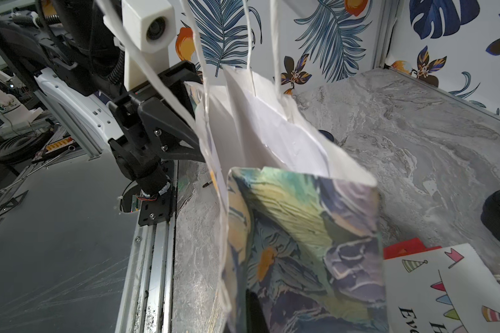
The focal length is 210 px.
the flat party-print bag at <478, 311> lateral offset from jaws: Right 26.4 centimeters
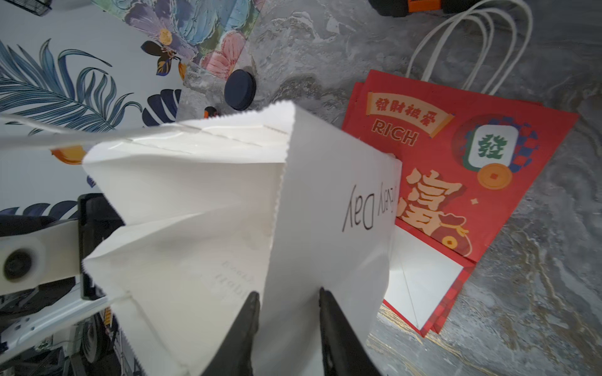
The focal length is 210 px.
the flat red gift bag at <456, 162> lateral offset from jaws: Right 19.9 centimeters
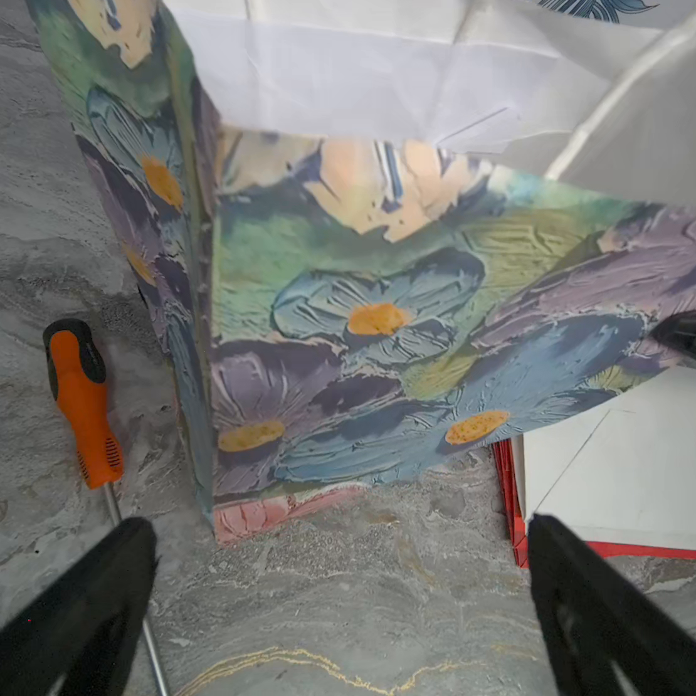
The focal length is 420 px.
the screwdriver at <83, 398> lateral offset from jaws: Left 16.9 centimeters
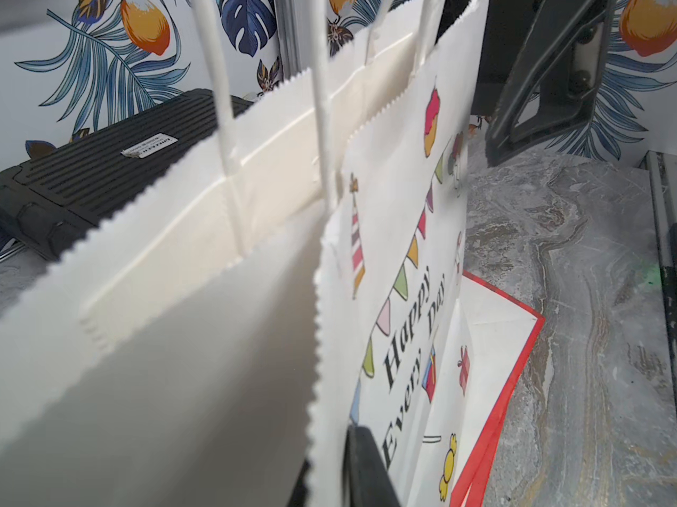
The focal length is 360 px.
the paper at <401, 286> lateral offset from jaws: Right 1.9 centimeters
